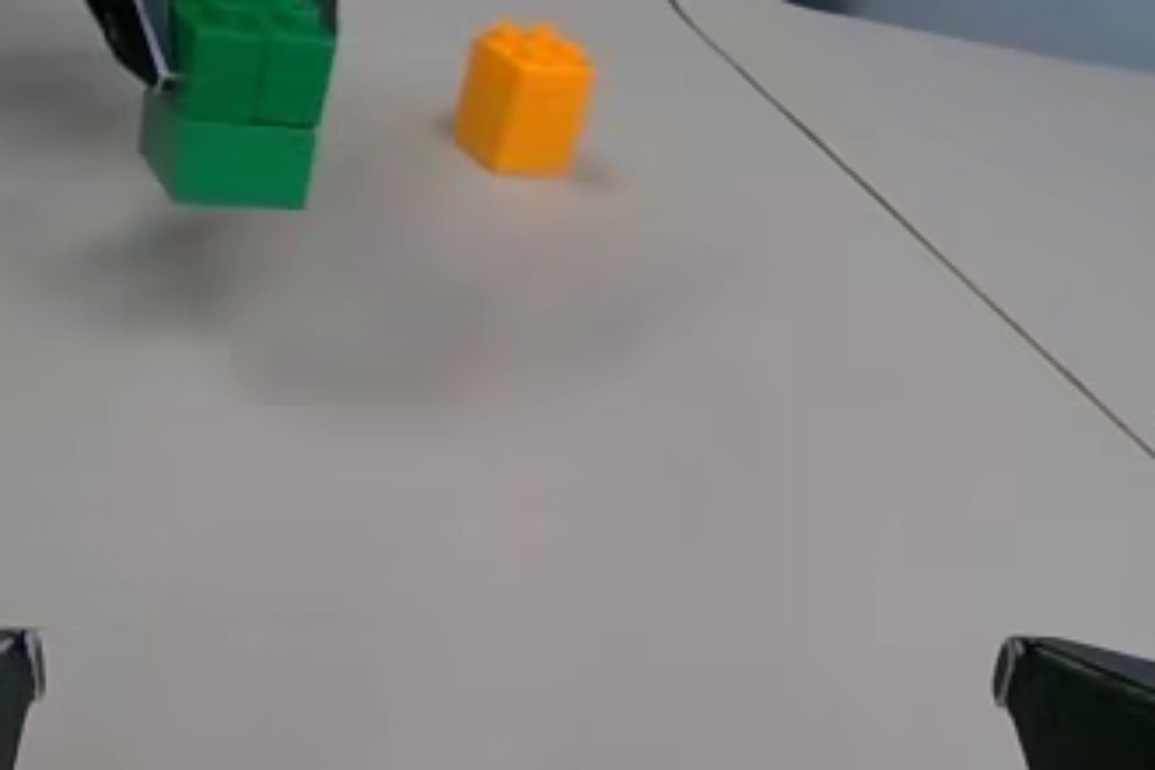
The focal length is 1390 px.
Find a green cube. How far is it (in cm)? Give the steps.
Pixel: (211, 162)
Edges: (145, 139), (308, 180)
Apparent size = √((308 - 145)² + (180 - 139)²) = 168 px
True size ≈ 4.0 cm
Distance from the camera = focal length · true size / apparent size = 1390 · 4.0 / 168 = 33.1 cm
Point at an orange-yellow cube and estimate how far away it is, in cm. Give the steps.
Pixel: (530, 82)
Edges: (509, 171), (540, 24)
Apparent size = √((540 - 509)² + (171 - 24)²) = 150 px
True size ≈ 4.8 cm
Distance from the camera = focal length · true size / apparent size = 1390 · 4.8 / 150 = 44.5 cm
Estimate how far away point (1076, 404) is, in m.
0.41
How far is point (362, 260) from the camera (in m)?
0.38
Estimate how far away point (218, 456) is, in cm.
29.4
